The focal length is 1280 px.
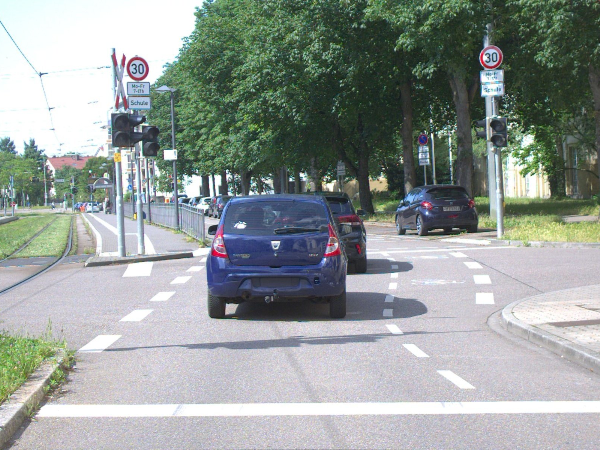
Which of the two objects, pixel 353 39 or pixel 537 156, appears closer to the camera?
pixel 353 39

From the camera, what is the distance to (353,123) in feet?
204

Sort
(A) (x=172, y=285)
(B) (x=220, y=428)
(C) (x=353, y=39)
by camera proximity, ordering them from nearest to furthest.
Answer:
1. (B) (x=220, y=428)
2. (A) (x=172, y=285)
3. (C) (x=353, y=39)

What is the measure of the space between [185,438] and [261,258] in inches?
287

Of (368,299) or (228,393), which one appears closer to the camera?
(228,393)

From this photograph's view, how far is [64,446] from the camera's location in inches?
300

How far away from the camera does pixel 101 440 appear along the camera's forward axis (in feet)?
25.8

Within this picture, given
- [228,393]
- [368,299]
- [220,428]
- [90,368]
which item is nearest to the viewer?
[220,428]

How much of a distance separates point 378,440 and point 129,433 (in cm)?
158

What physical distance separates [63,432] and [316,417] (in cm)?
171

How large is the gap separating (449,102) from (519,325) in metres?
42.5

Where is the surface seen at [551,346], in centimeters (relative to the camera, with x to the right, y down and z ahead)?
(250, 120, 1277)

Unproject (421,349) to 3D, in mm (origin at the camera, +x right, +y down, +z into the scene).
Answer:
(1176, 1199, 12480)

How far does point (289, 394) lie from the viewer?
9.58m

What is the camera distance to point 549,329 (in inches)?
525

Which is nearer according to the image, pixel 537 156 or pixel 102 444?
pixel 102 444

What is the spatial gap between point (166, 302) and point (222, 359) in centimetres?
634

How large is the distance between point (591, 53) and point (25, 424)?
26.1 m

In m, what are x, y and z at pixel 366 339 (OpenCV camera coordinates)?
(0.69, 1.18, 13.23)

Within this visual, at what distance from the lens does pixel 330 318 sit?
15.5 metres

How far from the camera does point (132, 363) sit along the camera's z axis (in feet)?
37.9

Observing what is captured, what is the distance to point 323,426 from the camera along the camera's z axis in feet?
27.1

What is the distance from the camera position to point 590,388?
32.6 ft
